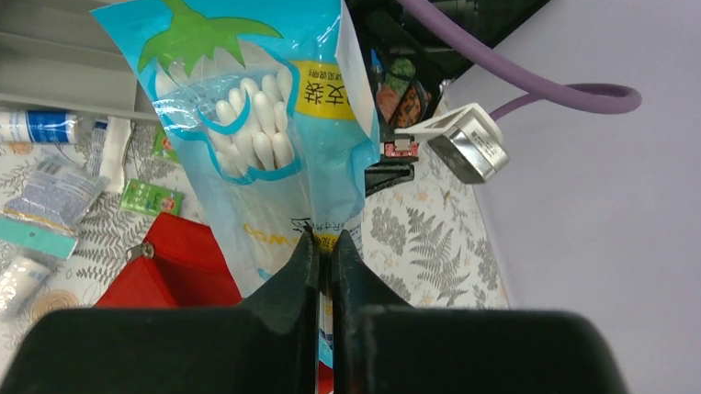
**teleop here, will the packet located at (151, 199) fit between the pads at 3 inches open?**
yes

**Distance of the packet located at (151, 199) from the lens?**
17.0 inches

